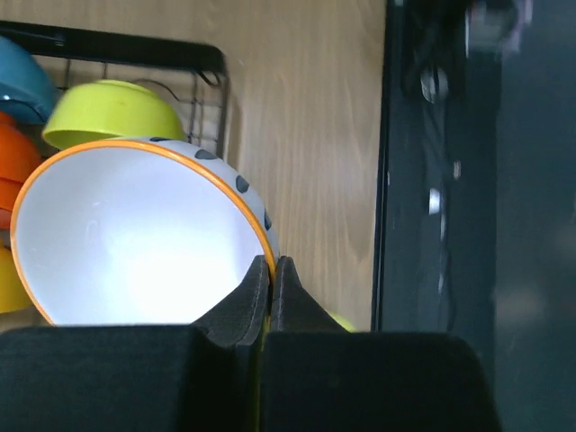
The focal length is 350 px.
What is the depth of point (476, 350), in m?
0.372
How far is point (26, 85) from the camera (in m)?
0.281
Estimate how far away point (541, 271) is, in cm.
38.3
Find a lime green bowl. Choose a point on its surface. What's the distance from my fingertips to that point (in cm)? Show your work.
Where the fingertips would meet: at (275, 264), depth ≈ 14.9 cm
Lime green bowl: at (104, 108), depth ≈ 25.7 cm
Ahead = object depth - fingertip depth = 25.7 - 14.9 = 10.8 cm
Right of the fingertips ≈ -13.0 cm
Down from the fingertips ≈ -10.1 cm
Total distance = √(ahead² + right² + down²) = √(10.8² + (-13.0)² + (-10.1)²) = 19.7 cm
